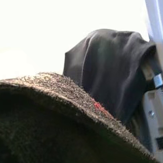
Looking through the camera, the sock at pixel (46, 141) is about 71 mm away.
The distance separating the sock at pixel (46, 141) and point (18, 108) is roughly 15 mm.
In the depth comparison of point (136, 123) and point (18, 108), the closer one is point (18, 108).
